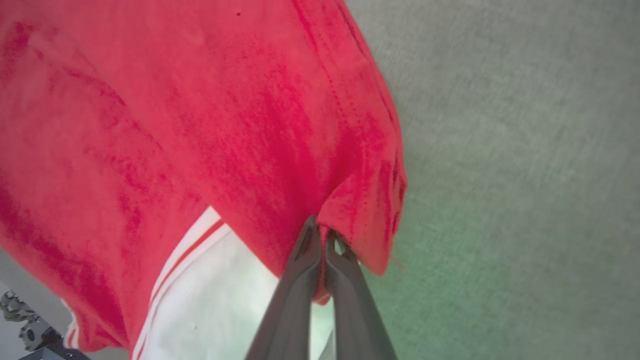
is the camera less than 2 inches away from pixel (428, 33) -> no
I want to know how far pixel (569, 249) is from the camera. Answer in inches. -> The depth is 4.2 inches.
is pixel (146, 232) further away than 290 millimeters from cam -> no
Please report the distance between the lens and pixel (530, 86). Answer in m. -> Depth: 0.109 meters.
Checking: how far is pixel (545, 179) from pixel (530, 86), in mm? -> 43 millimeters
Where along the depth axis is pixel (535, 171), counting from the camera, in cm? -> Looks like 10.8 centimeters.
